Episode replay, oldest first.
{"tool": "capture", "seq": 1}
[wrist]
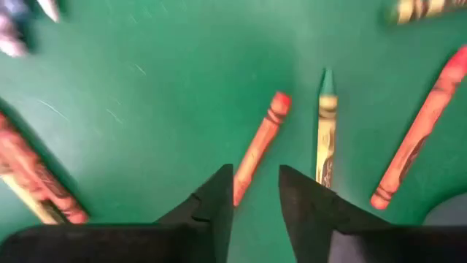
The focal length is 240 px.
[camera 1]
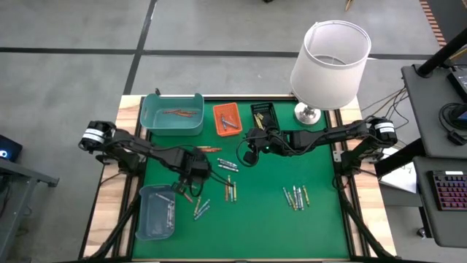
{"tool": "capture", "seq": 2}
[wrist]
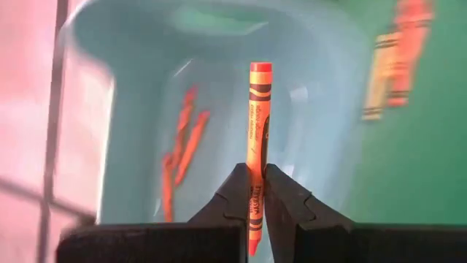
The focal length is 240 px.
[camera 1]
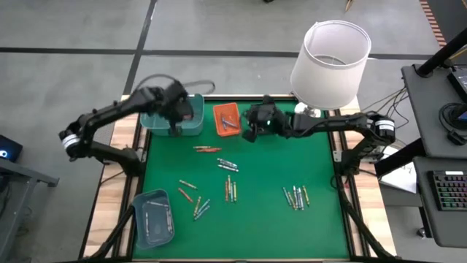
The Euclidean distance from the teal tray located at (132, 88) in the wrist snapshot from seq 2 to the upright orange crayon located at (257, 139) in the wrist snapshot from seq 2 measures 17.4 centimetres.
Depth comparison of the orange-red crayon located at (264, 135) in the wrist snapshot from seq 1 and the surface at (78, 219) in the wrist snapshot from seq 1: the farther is the surface at (78, 219) in the wrist snapshot from seq 1.
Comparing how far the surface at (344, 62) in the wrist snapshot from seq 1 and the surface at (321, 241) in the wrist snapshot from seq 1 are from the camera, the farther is the surface at (344, 62) in the wrist snapshot from seq 1.
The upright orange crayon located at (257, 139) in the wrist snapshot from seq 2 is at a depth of 9.4 centimetres.
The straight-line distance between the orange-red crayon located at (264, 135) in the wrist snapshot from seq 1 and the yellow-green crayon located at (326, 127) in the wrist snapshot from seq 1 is 3.1 centimetres.
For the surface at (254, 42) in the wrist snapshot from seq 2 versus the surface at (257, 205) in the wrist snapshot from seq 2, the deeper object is the surface at (254, 42) in the wrist snapshot from seq 2.
